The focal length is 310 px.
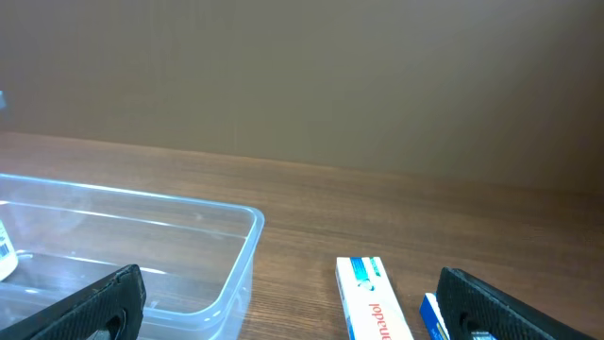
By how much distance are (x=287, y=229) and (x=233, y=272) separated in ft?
0.73

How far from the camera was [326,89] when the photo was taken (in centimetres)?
57.0

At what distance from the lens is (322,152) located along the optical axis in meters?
0.63

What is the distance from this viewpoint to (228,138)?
0.64 metres

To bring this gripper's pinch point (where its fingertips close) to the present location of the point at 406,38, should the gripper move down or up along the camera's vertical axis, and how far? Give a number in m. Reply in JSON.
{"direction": "up", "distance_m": 0.256}

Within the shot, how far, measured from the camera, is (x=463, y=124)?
56.6 centimetres

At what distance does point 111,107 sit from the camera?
642 mm

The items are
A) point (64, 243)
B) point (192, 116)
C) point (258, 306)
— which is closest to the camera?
point (258, 306)

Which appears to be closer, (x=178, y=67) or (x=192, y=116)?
(x=178, y=67)

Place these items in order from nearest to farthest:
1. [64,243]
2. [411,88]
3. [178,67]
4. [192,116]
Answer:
[64,243]
[411,88]
[178,67]
[192,116]

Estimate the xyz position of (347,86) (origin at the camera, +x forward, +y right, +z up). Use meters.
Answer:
(0.563, 0.089, 0.151)

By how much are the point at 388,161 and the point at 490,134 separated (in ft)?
0.63

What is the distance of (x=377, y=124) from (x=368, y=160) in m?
0.08

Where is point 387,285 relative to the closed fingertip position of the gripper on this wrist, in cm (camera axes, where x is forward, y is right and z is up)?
(22.6, 9.3, -8.8)

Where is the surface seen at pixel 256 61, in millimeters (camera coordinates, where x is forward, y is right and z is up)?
(564, -79, 197)

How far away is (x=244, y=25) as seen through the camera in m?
0.54

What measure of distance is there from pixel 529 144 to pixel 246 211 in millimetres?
573

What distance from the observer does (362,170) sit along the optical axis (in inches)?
24.87

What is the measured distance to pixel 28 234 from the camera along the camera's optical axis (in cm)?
35.1

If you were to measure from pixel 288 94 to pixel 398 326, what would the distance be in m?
0.43

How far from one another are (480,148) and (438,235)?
0.24 m

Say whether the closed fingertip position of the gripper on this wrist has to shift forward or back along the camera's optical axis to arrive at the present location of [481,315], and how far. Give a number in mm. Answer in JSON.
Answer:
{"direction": "back", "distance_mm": 19}

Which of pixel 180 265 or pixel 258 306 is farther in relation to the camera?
pixel 180 265

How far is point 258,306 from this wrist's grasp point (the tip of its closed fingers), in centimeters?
24.7

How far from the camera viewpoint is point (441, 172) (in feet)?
2.02

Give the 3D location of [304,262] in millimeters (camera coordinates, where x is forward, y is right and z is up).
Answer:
(376, 6, -114)

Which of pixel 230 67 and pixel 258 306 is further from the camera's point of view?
pixel 230 67
